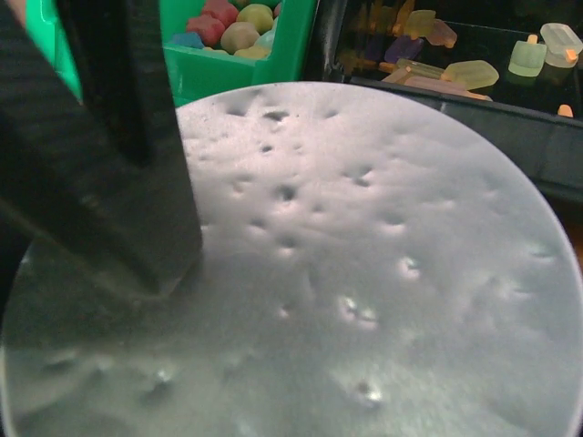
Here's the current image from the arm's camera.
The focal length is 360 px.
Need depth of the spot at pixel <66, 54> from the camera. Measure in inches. 5.7
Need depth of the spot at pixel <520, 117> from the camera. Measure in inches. 4.0
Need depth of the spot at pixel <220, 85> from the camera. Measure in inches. 5.0
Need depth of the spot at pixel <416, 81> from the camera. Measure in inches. 6.7
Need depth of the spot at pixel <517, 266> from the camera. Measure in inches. 1.9
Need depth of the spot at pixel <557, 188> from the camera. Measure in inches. 4.0
